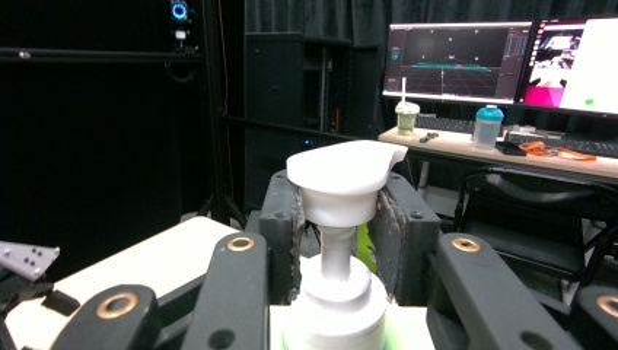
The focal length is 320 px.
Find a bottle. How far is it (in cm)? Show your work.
Pixel: (490, 115)
Edges: (476, 124), (498, 130)
Apparent span = √((498 - 476)² + (130 - 124)²) = 23 px
Physical span ≈ 7.8 cm
Depth = focal length × physical span / apparent span = 320 × 7.8 / 23 = 108.5 cm
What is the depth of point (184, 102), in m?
1.652
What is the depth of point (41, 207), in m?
1.190
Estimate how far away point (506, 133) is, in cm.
132.5
